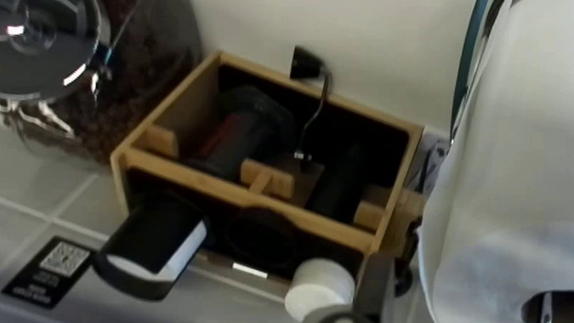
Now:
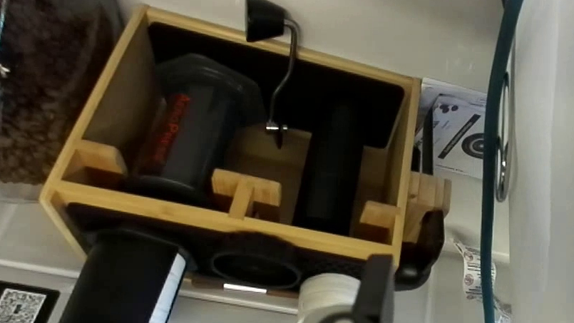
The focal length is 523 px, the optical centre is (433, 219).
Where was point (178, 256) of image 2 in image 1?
[202, 222]
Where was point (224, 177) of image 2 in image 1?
[251, 164]
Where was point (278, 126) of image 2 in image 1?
[304, 155]
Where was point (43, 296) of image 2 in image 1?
[87, 253]
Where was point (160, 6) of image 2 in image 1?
[231, 53]
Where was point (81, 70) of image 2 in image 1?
[164, 81]
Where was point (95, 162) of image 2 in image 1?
[157, 143]
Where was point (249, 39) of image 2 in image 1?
[291, 77]
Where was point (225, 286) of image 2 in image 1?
[234, 265]
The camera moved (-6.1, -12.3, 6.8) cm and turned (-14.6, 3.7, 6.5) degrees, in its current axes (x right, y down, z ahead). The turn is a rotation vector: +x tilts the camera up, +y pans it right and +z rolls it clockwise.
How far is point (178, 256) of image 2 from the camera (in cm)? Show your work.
Match in image 1: (202, 222)
Lens distortion: small
With the camera's turn undone = (202, 222) rotated by (14.6, -3.7, -6.5) degrees = (148, 114)
Parallax in y = 114 - 256 = -142 px
Pixels from centre = 114 - 219 = -105 px
Depth = (focal length * move down - pixels from centre * move ahead) / parallax = (523 * (-12.3) - (-105) * 6.8) / (-142) = (-6432.9 - (-714)) / (-142) = -5718.9 / (-142) = 40.3 cm
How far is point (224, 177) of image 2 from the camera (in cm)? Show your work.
Match in image 1: (251, 164)
Lens distortion: small
With the camera's turn undone = (251, 164) rotated by (14.6, -3.7, -6.5) degrees = (187, 45)
Parallax in y = 45 - 177 = -132 px
Pixels from centre = 45 - 219 = -174 px
Depth = (focal length * move down - pixels from centre * move ahead) / parallax = (523 * (-12.3) - (-174) * 6.8) / (-132) = (-6432.9 - (-1183.2)) / (-132) = -5249.7 / (-132) = 39.8 cm
